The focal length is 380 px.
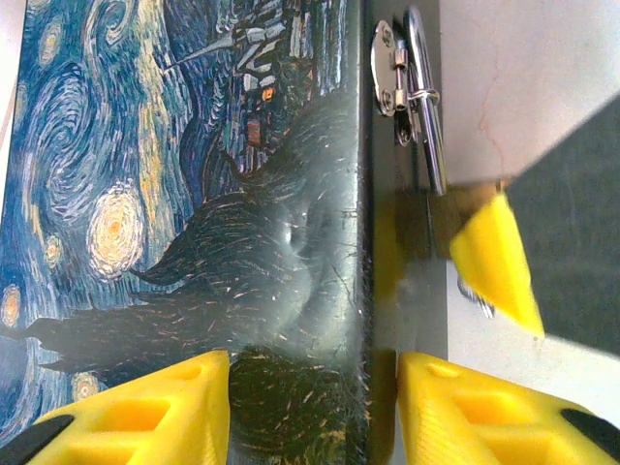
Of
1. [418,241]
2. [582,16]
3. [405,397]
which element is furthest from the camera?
[582,16]

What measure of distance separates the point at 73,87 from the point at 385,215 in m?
0.13

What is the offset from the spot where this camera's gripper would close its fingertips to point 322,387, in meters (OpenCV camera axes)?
(0.001, -0.002, -0.014)

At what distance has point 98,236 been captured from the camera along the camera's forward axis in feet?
0.41

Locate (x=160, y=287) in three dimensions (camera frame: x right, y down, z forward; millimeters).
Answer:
(-42, 16, 106)

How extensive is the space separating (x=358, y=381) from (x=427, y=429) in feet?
0.05

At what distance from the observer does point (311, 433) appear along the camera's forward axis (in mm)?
79

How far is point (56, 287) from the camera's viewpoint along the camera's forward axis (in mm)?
134

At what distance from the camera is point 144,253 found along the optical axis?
111 millimetres

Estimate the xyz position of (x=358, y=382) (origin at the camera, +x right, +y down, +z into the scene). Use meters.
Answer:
(0.010, 0.030, 0.076)

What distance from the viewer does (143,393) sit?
0.07m

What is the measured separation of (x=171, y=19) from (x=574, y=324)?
137 mm

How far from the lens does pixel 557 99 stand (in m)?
0.14

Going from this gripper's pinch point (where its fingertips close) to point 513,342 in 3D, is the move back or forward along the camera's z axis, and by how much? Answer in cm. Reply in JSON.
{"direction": "forward", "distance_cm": 4.2}

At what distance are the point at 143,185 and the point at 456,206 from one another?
114mm

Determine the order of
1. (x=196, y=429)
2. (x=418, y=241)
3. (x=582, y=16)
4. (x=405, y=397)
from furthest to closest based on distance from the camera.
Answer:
(x=582, y=16), (x=418, y=241), (x=405, y=397), (x=196, y=429)

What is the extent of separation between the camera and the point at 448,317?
0.15 m

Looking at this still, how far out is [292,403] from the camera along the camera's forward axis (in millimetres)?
82

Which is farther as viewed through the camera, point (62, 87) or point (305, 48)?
point (62, 87)

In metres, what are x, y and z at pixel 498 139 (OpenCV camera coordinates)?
(0.072, -0.035, 0.145)

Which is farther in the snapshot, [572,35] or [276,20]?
[572,35]

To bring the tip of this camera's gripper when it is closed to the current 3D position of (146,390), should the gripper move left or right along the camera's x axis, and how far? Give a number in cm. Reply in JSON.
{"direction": "left", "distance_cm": 3.3}

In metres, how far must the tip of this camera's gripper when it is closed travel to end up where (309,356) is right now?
0.01

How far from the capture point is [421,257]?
4.56 inches

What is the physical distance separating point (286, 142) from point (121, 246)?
0.212 ft

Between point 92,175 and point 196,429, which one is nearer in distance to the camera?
point 196,429

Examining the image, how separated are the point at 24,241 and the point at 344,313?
0.14 meters
